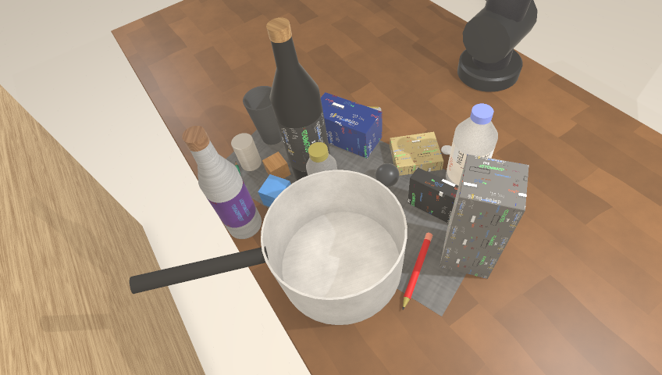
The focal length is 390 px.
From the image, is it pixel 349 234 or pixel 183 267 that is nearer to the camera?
pixel 183 267

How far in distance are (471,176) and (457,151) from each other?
0.165 metres

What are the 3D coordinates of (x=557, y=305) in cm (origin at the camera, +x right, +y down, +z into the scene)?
(32.1, 16.7, 55.8)

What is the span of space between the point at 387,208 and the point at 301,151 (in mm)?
170

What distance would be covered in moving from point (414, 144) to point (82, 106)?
2.166 m

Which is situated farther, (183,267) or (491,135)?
(491,135)

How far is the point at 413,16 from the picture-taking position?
0.998 metres

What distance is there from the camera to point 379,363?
540 millimetres

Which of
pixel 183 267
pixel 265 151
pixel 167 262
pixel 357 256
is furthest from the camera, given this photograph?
pixel 167 262

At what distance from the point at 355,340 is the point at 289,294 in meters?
0.121

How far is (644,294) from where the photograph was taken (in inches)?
21.81

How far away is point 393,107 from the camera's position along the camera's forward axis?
82.0cm

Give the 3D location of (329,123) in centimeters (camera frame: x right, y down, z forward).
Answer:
(-0.4, -11.9, 72.8)

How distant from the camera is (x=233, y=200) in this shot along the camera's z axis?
1.932ft

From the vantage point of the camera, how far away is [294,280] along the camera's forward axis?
618mm

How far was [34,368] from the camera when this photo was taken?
55.5 cm

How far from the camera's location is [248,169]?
2.482 ft
